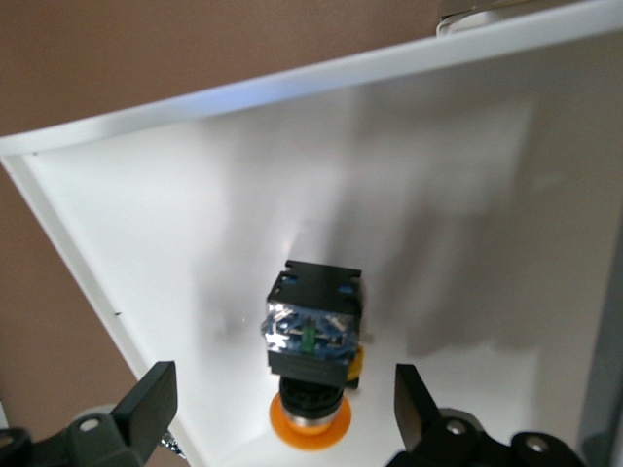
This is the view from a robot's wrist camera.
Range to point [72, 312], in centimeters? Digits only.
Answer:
51.4
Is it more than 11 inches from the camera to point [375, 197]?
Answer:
No
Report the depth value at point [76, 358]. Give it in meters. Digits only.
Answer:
0.561
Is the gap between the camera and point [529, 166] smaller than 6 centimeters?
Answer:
No
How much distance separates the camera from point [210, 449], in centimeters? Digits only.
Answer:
23.9
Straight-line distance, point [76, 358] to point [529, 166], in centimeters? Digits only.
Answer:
64.5
